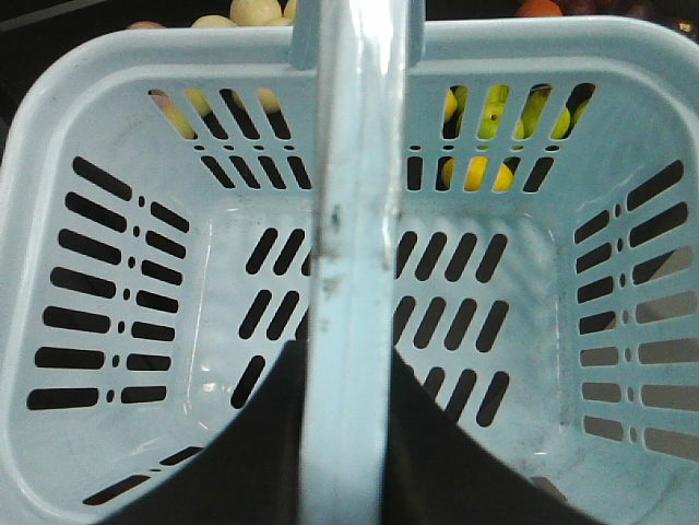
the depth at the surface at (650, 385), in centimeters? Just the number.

23.3

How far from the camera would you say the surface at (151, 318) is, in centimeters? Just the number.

31.1

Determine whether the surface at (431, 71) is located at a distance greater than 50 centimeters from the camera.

No

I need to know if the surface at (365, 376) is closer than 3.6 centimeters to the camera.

No

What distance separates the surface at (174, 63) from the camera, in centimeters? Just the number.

23.5

